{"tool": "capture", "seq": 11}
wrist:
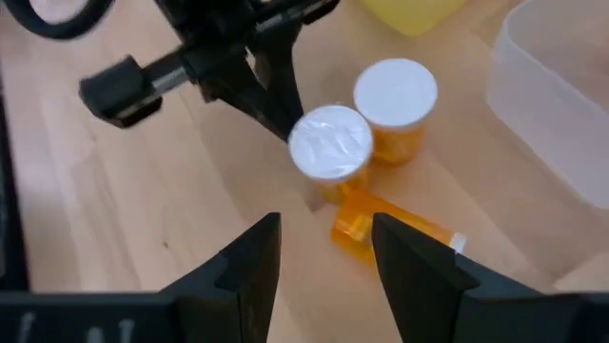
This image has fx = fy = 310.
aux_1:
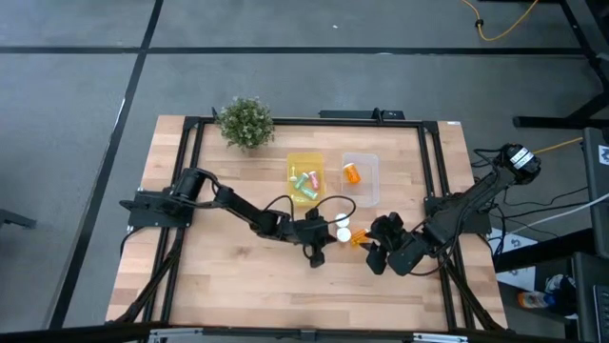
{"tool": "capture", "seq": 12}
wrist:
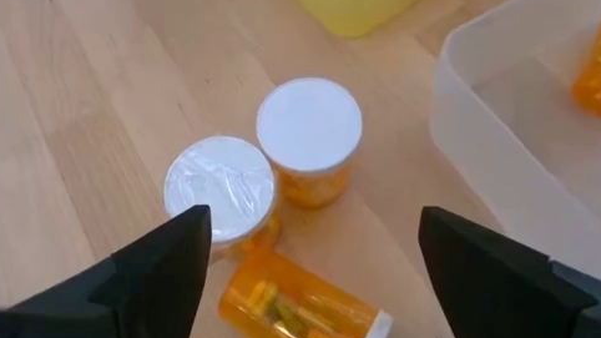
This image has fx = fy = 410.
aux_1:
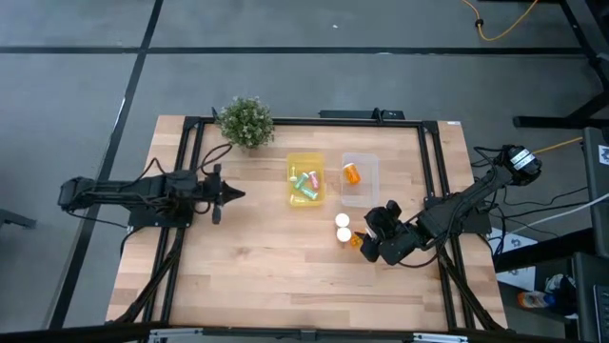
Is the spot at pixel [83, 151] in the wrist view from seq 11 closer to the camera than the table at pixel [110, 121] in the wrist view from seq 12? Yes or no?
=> no
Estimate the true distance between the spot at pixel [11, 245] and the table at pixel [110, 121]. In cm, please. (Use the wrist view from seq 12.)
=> 8.9 centimetres
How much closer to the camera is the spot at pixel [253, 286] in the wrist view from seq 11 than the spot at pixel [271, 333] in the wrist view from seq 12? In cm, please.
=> 11.1 centimetres
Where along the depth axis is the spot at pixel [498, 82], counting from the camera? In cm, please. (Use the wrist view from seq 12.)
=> 25.2 centimetres
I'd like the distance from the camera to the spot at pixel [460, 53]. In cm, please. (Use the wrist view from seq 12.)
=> 21.7 centimetres
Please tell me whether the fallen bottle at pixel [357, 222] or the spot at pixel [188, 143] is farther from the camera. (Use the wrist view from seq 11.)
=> the spot at pixel [188, 143]
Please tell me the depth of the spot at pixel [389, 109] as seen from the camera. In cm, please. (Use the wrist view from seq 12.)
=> 24.8 centimetres
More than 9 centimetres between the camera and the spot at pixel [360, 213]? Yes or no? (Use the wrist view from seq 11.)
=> yes
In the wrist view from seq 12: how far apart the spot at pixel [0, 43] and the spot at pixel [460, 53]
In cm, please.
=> 31.0 centimetres
